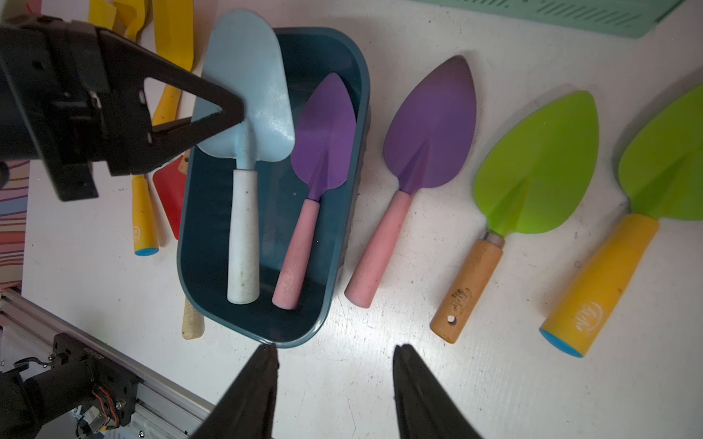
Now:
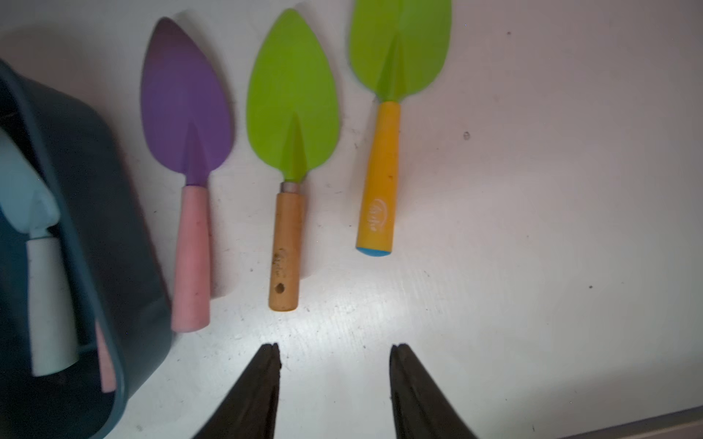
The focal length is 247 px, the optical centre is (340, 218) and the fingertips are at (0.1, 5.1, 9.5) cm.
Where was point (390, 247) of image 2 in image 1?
[585, 352]
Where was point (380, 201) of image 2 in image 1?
[598, 307]
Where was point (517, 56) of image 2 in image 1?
out of view
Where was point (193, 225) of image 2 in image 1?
[395, 226]
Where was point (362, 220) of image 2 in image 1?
[564, 311]
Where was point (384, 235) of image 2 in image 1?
[587, 339]
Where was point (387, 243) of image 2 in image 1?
[585, 348]
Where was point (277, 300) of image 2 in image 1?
[445, 328]
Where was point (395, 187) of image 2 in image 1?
[617, 301]
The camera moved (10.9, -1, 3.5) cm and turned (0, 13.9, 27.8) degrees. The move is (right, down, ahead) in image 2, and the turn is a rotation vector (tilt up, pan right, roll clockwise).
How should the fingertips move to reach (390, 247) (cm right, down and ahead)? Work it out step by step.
Same point in image 1: (585, 352)
Lens distortion: small
With the camera's turn undone = (585, 352) rotated by (0, -13.9, -27.8) degrees = (514, 234)
Shift in x = 514 − 390 = 124 px
Pixels from centre = 514 − 340 = 174 px
Depth = (focal length × move right − pixels from centre × move ahead) ÷ shift = (247 × 10.9 − 174 × 3.5) ÷ 124 = (2692.3 − 609) ÷ 124 = 2083.3 ÷ 124 = 16.8 cm
Right of the camera ≈ 3.4 cm
Down from the camera ≈ 1.8 cm
Offset = (right, down, depth) − fingertips = (3.4, 1.8, 16.8) − (0.1, 5.1, 9.5) = (3.3, -3.3, 7.3) cm
Would closing now pinch that exact spot? no
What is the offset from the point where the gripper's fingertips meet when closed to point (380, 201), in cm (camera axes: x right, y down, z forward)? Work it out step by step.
Same point in image 1: (598, 307)
Lens distortion: small
With the camera's turn undone = (598, 307) rotated by (0, -13.9, -27.8) degrees = (506, 197)
Shift in x = 506 − 380 = 126 px
Pixels from centre = 506 − 340 = 166 px
Depth = (focal length × move right − pixels from centre × move ahead) ÷ shift = (247 × 10.9 − 166 × 3.5) ÷ 126 = (2692.3 − 581) ÷ 126 = 2111.3 ÷ 126 = 16.8 cm
Right of the camera = (x − centre x) × depth ÷ focal length = (380 − 340) × 16.8 ÷ 247 = 2.7 cm
Down from the camera = (y − centre y) × depth ÷ focal length = (201 − 218) × 16.8 ÷ 247 = -1.2 cm
Offset = (right, down, depth) − fingertips = (2.7, -1.2, 16.8) − (0.1, 5.1, 9.5) = (2.6, -6.3, 7.3) cm
Would closing now pinch that exact spot? no
